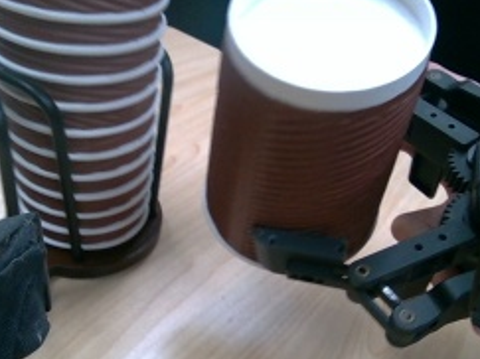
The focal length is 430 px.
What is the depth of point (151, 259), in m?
0.299
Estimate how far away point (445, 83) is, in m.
0.203
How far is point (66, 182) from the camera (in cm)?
22.2
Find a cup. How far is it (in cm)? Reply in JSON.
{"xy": [326, 46], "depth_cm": 14.2}
